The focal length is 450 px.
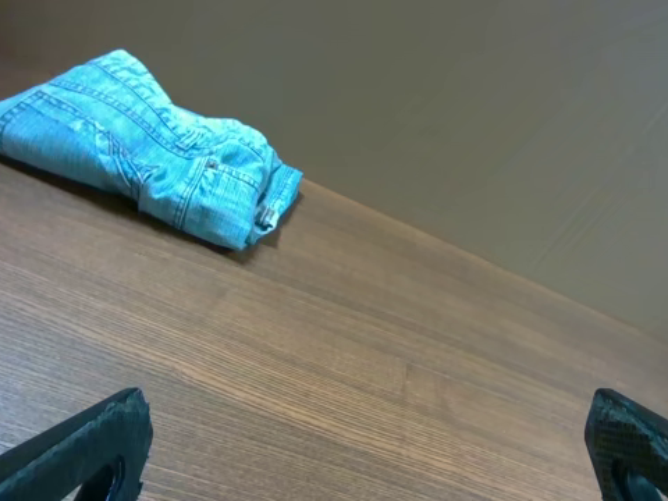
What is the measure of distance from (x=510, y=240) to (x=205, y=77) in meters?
0.454

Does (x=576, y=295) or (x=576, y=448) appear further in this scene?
(x=576, y=295)

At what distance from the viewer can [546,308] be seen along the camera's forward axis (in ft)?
1.901

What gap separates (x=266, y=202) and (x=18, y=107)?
0.702ft

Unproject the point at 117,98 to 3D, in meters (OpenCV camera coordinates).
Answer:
(-0.200, -0.142, 0.437)

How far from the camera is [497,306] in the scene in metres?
0.531

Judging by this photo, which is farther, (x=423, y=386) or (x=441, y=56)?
(x=441, y=56)

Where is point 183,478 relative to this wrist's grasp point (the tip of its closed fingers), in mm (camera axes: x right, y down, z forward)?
(-86, 85, 147)

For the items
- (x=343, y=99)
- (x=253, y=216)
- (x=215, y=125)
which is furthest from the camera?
(x=343, y=99)

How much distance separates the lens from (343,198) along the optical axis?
611 mm

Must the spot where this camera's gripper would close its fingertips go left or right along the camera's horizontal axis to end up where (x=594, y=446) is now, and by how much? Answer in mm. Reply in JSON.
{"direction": "right", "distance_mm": 46}

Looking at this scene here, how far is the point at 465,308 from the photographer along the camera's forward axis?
0.498 meters

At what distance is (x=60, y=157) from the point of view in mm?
386

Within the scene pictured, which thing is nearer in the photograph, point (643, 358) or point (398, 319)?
point (398, 319)

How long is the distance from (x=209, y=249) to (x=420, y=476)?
25.3 cm

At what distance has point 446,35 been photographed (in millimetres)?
503

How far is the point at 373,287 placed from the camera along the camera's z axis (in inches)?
18.15

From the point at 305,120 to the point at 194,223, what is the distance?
0.802 ft

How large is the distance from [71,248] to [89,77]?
18.6cm

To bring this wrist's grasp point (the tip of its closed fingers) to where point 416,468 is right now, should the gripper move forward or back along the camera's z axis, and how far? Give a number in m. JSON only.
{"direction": "forward", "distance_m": 0.205}

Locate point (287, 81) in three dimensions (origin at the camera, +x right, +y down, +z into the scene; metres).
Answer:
(-0.056, -0.207, 0.561)

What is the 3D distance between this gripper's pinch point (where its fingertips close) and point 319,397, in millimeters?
235

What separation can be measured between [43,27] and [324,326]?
0.526 meters

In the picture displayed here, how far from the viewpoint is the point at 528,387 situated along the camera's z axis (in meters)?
0.421

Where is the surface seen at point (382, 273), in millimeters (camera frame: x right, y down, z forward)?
(53, 25, 491)

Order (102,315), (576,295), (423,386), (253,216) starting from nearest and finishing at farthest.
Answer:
(102,315) < (423,386) < (253,216) < (576,295)

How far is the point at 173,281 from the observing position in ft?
1.181
